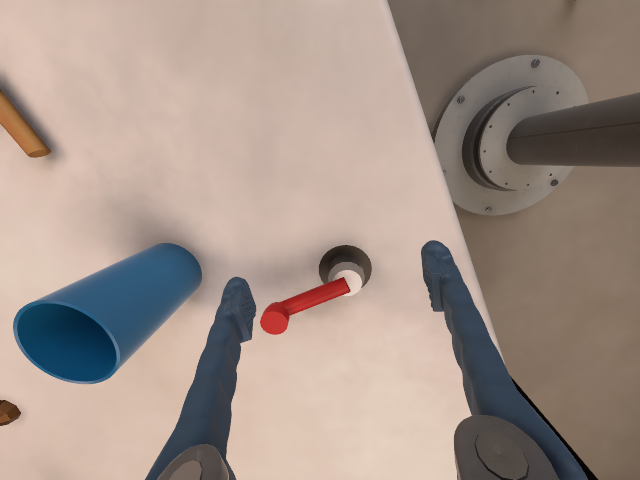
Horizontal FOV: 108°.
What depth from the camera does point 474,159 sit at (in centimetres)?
82.1

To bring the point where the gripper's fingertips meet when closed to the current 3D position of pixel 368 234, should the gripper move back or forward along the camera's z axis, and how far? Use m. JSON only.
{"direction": "forward", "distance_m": 0.063}

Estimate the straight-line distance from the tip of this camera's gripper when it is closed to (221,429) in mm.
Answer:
108

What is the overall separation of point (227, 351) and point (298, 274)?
5.61 inches

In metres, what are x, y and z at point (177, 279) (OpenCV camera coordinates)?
(-0.131, 0.036, 0.216)

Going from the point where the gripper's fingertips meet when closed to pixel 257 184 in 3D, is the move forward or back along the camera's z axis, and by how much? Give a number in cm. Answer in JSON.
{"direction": "forward", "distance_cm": 5.0}

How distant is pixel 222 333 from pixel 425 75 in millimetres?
1037

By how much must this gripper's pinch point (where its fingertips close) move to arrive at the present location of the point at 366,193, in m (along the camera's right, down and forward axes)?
(0.034, -0.073, 0.050)

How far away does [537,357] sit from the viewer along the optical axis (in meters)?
1.200

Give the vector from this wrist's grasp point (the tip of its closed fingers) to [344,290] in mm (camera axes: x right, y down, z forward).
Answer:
(12, 18, 41)

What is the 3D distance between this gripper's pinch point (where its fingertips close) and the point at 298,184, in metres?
0.100

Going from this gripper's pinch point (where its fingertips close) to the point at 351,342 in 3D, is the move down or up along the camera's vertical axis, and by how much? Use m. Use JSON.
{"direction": "down", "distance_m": 0.094}

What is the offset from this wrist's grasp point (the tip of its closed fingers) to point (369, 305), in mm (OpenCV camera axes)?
(45, 45, 89)

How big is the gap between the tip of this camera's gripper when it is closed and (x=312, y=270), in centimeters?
8.0

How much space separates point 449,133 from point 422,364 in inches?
33.63

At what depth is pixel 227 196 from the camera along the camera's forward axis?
22.9cm

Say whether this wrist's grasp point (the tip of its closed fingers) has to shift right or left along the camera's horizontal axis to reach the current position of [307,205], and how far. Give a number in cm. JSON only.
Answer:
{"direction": "left", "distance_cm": 2.2}

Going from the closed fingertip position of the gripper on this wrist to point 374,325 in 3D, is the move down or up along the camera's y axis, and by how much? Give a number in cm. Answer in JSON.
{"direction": "down", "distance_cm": 7.1}

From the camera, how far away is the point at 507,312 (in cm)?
112.2

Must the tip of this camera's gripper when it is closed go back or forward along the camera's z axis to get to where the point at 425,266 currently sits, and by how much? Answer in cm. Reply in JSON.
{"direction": "back", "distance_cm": 2.3}
